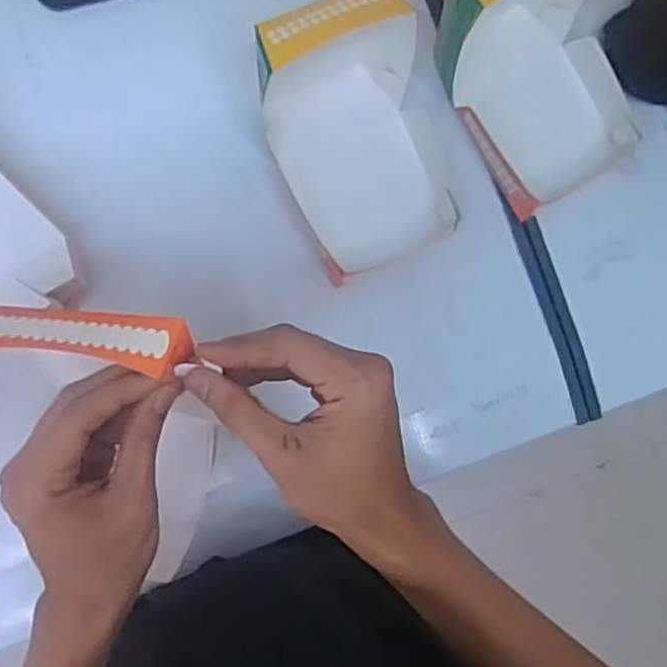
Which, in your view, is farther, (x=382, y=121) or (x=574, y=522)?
(x=574, y=522)

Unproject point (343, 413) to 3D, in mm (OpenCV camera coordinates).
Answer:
(5, 39, 331)

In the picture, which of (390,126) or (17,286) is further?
(390,126)

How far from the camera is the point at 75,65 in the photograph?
557 millimetres

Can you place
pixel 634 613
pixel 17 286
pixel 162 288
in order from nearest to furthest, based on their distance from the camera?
pixel 17 286, pixel 162 288, pixel 634 613

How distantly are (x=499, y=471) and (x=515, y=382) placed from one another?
1.60 metres

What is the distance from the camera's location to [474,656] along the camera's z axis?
38.0 cm

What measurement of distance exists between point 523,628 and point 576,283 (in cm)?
31.7

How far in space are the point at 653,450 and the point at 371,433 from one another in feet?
5.53

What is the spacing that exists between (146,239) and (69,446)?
0.26 metres

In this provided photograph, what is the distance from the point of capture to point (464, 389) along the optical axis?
581mm

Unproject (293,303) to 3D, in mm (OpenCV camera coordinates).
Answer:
(-33, -24, 565)

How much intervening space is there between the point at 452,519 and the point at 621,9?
67.13 inches

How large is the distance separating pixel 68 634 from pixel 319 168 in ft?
1.25

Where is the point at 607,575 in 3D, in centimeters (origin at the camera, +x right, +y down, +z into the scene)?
(77.7, 68.8, 196.7)

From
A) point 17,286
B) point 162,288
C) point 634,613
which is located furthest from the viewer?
point 634,613

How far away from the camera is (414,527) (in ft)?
1.19

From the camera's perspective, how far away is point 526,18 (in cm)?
58.4

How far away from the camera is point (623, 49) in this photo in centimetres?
61.4

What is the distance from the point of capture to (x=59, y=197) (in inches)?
21.62

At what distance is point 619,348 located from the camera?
60.3 centimetres

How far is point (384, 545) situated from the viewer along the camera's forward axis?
1.148ft

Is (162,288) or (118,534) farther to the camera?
(162,288)
